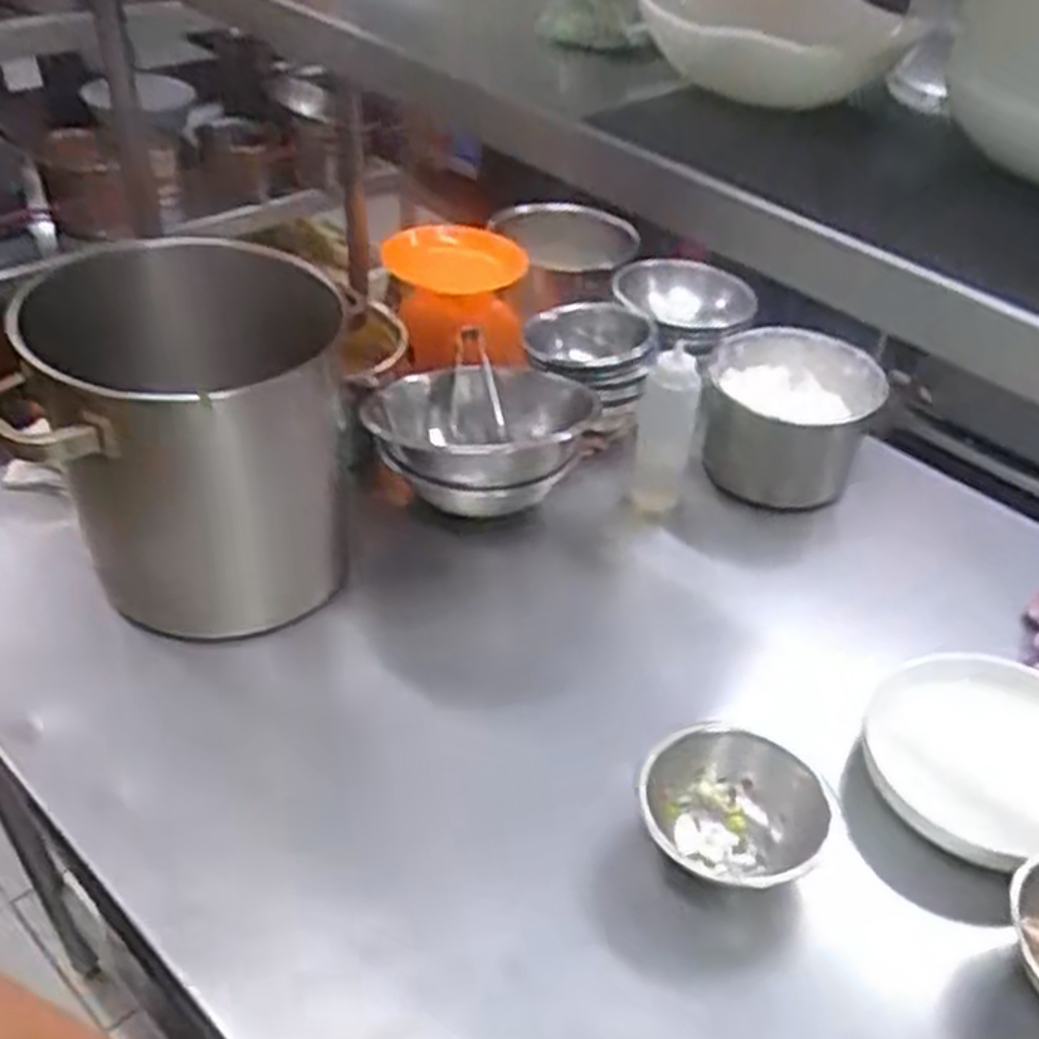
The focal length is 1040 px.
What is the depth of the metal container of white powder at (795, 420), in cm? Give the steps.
Endpoints: (702, 398), (889, 398)
Physical size ≈ 21.3 cm
Size in the image = 889 − 702 = 187 px
Distance = focal length × physical size / size in the image = 1040 × 21.3 / 187 = 118.5 cm
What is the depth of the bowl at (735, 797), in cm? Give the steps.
Endpoints: (638, 805), (833, 805)
Physical size ≈ 15.4 cm
Size in the image = 833 − 638 = 195 px
Distance = focal length × physical size / size in the image = 1040 × 15.4 / 195 = 82.1 cm
